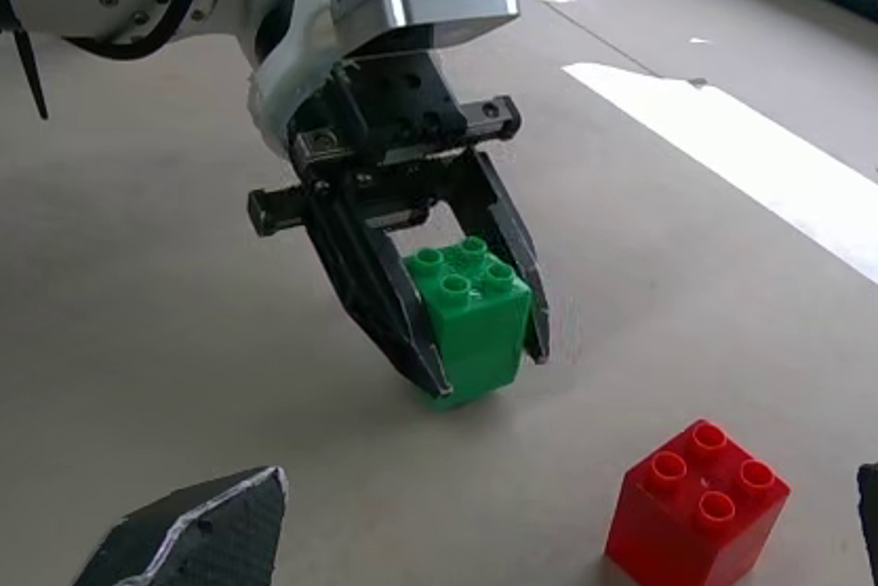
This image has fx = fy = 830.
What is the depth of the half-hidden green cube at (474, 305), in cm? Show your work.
Real size ≈ 4.5 cm
Endpoints: (461, 243), (492, 389)
Size in pixels = √((492 − 461)² + (389 − 243)²) = 149 px
Distance = focal length × real size / size in pixels = 830 × 4.5 / 149 = 25.1 cm
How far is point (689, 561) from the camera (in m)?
0.197
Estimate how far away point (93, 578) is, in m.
0.068
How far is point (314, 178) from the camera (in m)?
0.242
